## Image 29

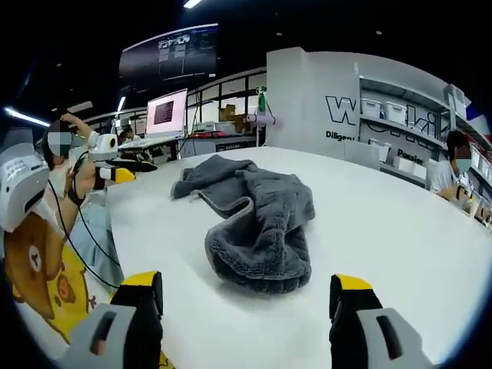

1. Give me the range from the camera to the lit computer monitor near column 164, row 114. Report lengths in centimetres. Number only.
70.1
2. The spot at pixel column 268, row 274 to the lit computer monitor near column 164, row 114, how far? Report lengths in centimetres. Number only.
89.1
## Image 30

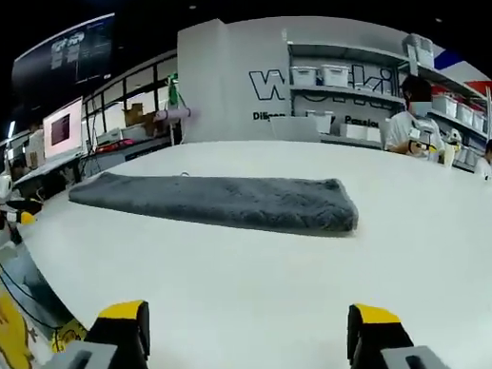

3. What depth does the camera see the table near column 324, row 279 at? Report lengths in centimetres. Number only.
16.5
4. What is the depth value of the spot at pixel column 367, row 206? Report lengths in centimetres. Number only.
30.7
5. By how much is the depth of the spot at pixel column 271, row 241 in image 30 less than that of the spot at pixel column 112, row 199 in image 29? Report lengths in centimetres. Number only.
13.0
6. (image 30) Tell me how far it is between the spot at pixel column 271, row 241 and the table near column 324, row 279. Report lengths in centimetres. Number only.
8.5
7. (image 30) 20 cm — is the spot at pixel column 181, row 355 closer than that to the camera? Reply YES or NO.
YES
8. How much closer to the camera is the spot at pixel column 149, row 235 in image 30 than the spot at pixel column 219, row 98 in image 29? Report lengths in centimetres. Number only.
367.5
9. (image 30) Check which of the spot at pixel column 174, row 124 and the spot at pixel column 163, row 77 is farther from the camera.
spot at pixel column 163, row 77
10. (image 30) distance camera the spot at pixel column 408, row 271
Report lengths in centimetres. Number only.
15.1
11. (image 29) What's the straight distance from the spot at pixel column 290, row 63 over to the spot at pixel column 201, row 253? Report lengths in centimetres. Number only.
320.4
